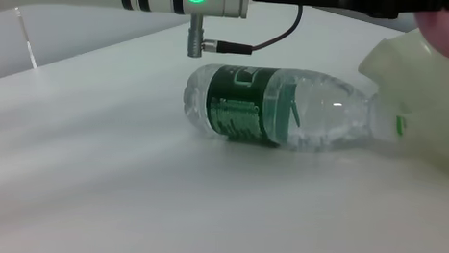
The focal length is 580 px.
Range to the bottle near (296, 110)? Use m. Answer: Close to 0.437m.
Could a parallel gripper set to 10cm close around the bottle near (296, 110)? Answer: yes
